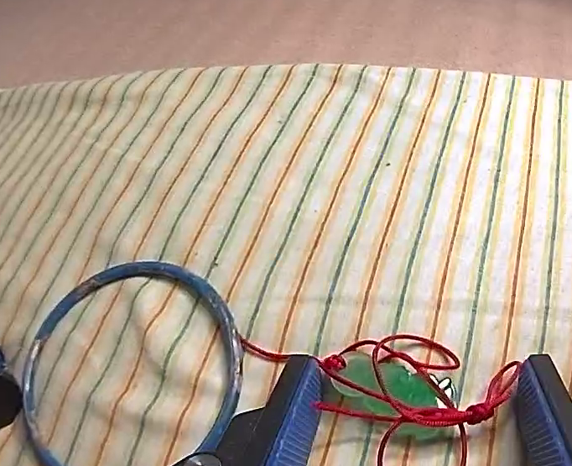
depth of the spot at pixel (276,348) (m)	0.128
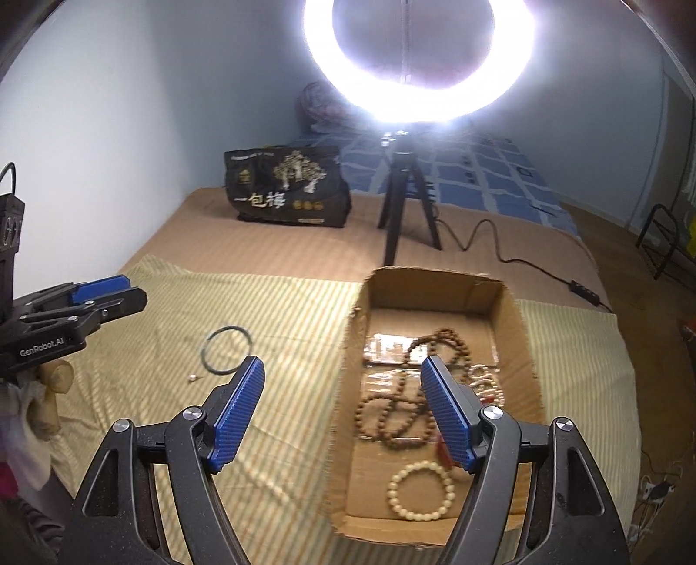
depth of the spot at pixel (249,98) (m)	0.681
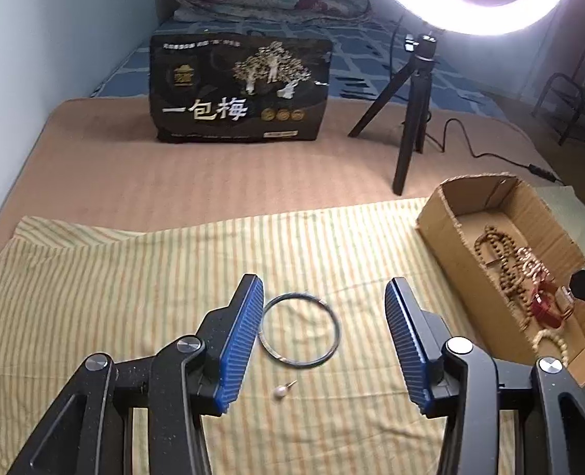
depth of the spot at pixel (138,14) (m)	0.653
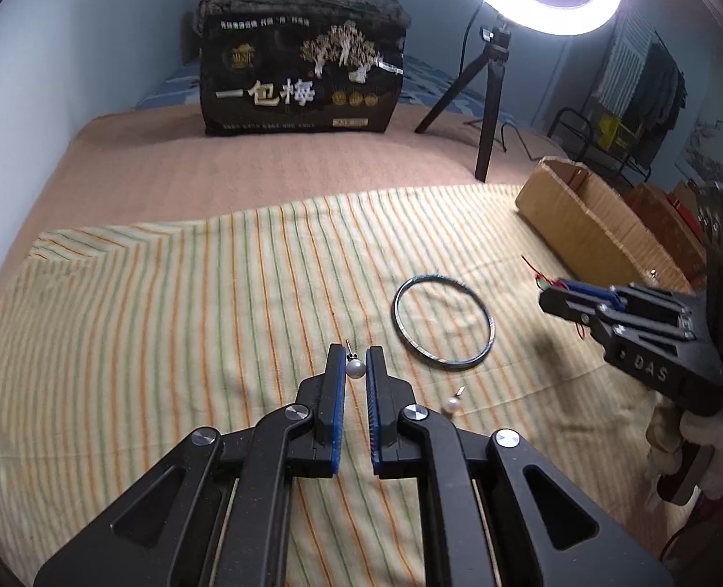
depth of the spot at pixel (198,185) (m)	0.218
